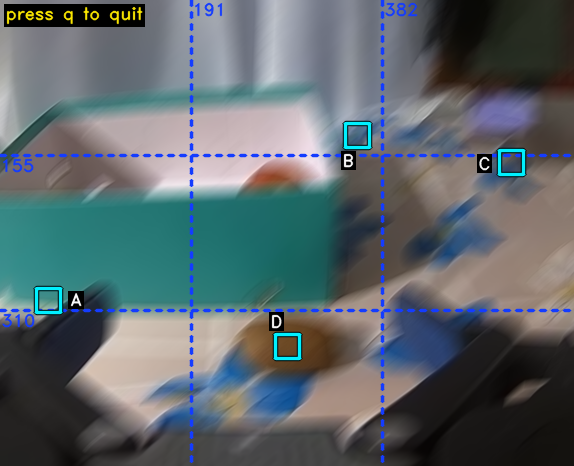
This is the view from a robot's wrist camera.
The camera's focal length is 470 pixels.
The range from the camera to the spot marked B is sixty-three centimetres.
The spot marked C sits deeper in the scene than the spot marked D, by twenty-five centimetres.
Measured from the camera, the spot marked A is thirty-six centimetres away.
